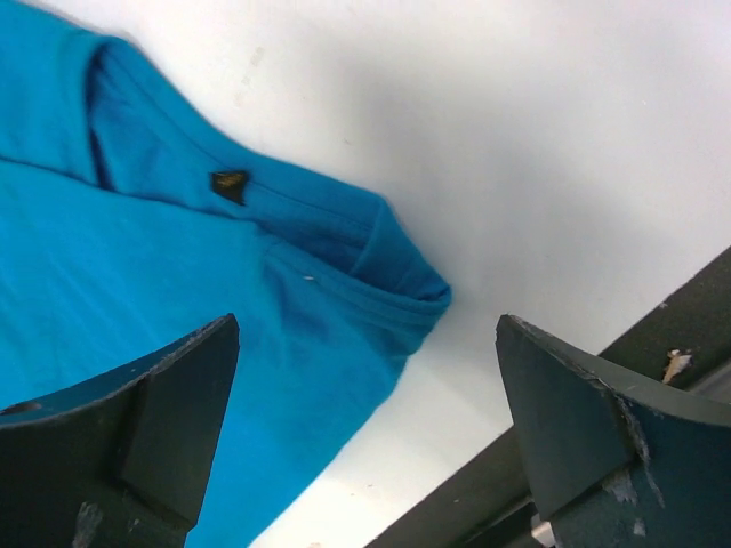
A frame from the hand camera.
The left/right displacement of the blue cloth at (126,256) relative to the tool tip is 12.3 cm to the left.
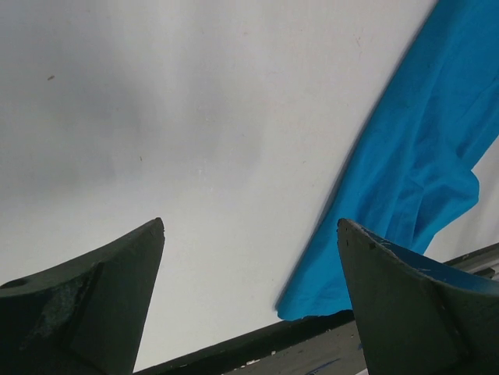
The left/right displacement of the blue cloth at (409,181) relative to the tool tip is 15.5 cm to the right.
